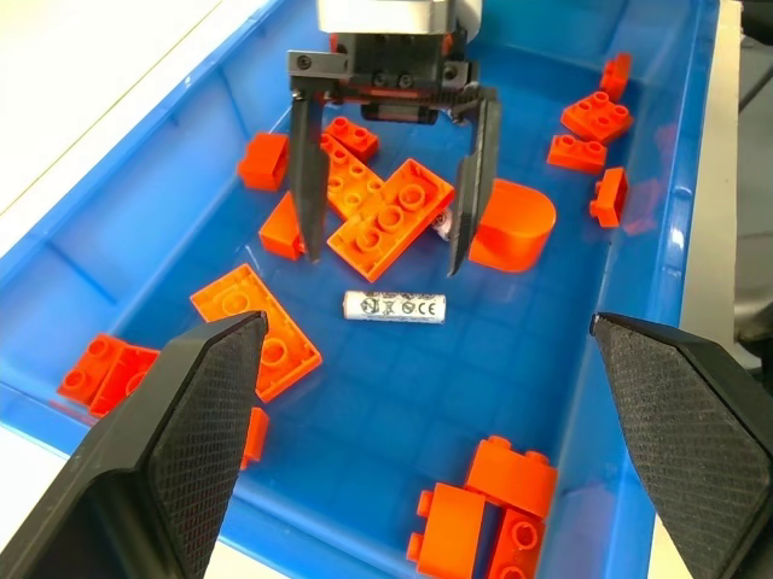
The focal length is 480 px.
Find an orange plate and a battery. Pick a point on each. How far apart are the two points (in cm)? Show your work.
Orange plate: at (390, 220), depth ≈ 23.5 cm
Battery: at (379, 306), depth ≈ 22.0 cm
Offset in the image plane ≈ 4.3 cm
Depth offset = 23.5 - 22.0 = 1.5 cm
Straight-line distance = √(offset in the image plane² + depth offset²) = √(4.3² + 1.5²) = 4.6 cm
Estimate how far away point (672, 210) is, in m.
0.183
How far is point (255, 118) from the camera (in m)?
0.271
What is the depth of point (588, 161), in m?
0.263
